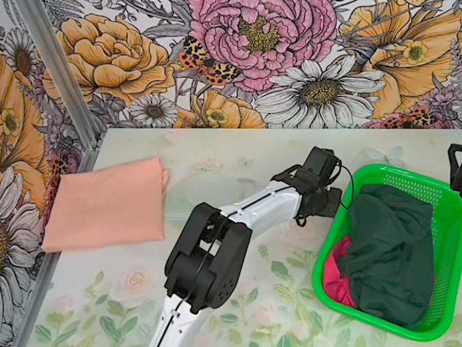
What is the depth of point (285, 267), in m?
0.983
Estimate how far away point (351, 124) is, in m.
1.270
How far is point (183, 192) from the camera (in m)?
1.111
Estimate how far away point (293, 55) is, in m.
1.087
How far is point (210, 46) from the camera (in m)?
1.068
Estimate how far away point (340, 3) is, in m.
0.987
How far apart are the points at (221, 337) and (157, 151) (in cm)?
56.1
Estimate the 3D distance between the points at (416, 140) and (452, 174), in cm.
65.6
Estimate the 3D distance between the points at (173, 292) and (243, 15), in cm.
64.1
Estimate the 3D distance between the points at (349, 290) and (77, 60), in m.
0.839
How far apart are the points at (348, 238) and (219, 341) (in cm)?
34.1
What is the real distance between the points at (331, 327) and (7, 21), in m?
0.908
